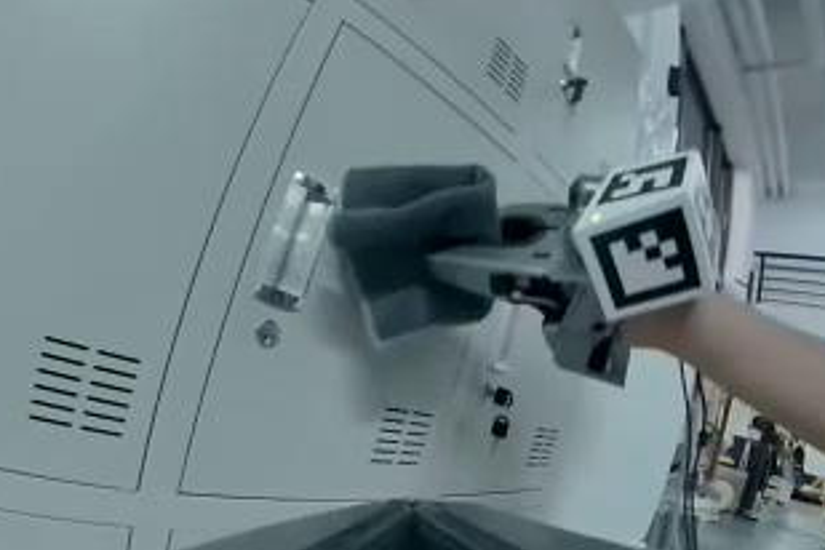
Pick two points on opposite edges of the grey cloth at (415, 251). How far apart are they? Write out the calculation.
Real size ≈ 12.6 cm
Edge pixels: (415, 166), (415, 332)
Size in the image = 332 - 166 = 166 px
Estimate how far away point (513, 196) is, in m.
0.472
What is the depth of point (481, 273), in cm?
27.4
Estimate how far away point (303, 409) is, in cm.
33.8
